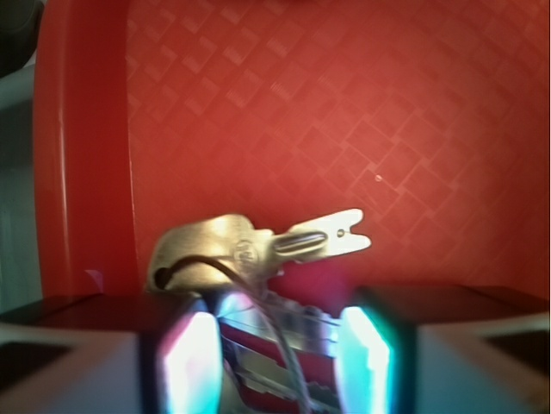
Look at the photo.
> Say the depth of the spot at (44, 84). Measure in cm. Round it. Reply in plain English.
The depth of the spot at (44, 84) is 7 cm.
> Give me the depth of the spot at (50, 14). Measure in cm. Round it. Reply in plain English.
Along the camera's viewing axis, the spot at (50, 14) is 7 cm out.
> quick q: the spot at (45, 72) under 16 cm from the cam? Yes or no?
Yes.
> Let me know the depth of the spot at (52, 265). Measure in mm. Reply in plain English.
The camera sees the spot at (52, 265) at a depth of 66 mm.
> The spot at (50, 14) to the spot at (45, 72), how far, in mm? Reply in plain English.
A string stretched from the spot at (50, 14) to the spot at (45, 72) would measure 17 mm.
